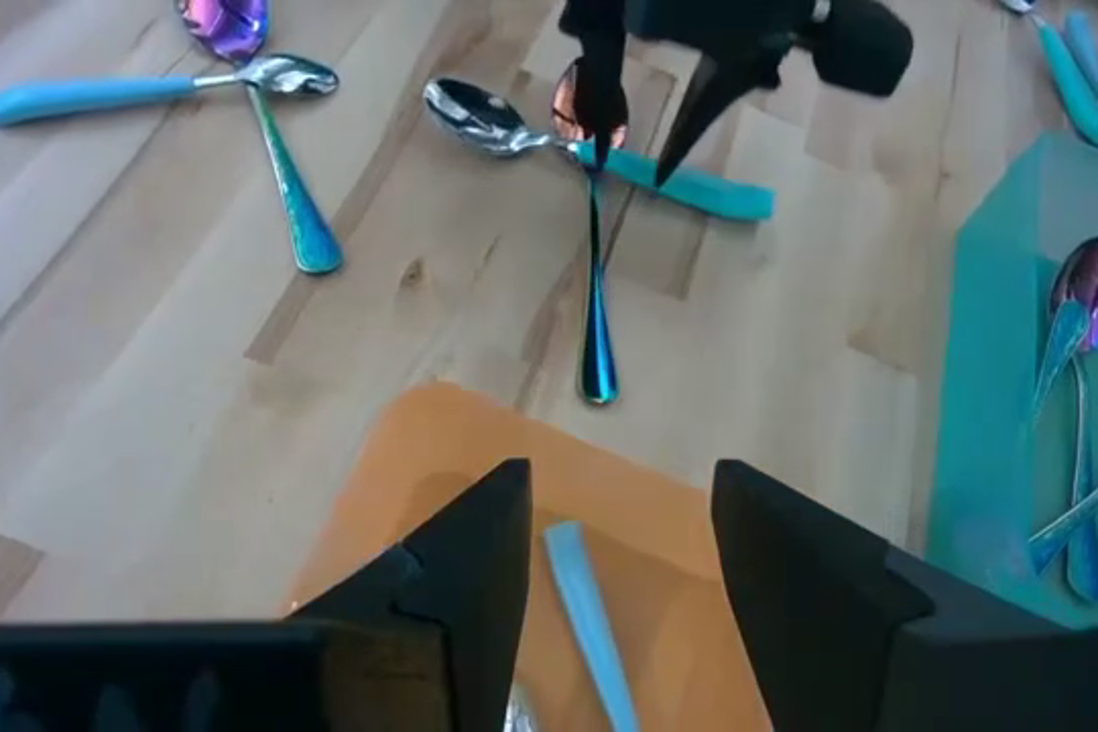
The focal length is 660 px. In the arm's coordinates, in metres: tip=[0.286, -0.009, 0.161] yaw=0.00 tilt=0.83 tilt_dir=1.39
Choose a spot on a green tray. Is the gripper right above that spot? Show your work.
Green tray: pixel (1072, 194)
Where the gripper would land: (505, 612)
Gap right in the picture ≈ 0.303 m
Gap up in the picture ≈ 0.223 m
Picture right, in the arm's axes = (cos(yaw), sin(yaw)) = (cos(0.00), sin(0.00)) = (1.000, 0.000)
Picture up, in the arm's axes = (-sin(yaw), cos(yaw)) = (0.000, 1.000)
Move = gap right * picture right + gap up * picture up = 0.303 * (1.000, 0.000) + 0.223 * (0.000, 1.000) = (0.303, 0.223) m
Target = tip + move = (0.286, -0.009) + (0.303, 0.223) = (0.589, 0.214) m
Distance to move = sqrt(0.303^2 + 0.223^2) = 0.376 m
Lined up (within 0.02 m)? 0.376 >= 0.02, so no
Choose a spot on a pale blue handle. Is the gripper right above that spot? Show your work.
Pale blue handle: pixel (27, 102)
Where the gripper would land: (505, 612)
Gap right in the picture ≈ -0.234 m
Gap up in the picture ≈ 0.214 m
Picture right, in the arm's axes = (cos(yaw), sin(yaw)) = (cos(0.00), sin(0.00)) = (1.000, 0.000)
Picture up, in the arm's axes = (-sin(yaw), cos(yaw)) = (0.000, 1.000)
Move = gap right * picture right + gap up * picture up = -0.234 * (1.000, 0.000) + 0.214 * (0.000, 1.000) = (-0.234, 0.214) m
Target = tip + move = (0.286, -0.009) + (-0.234, 0.214) = (0.052, 0.205) m
Distance to move = sqrt((-0.234)^2 + 0.214^2) = 0.317 m
Lined up (within 0.02 m)? 0.317 >= 0.02, so no
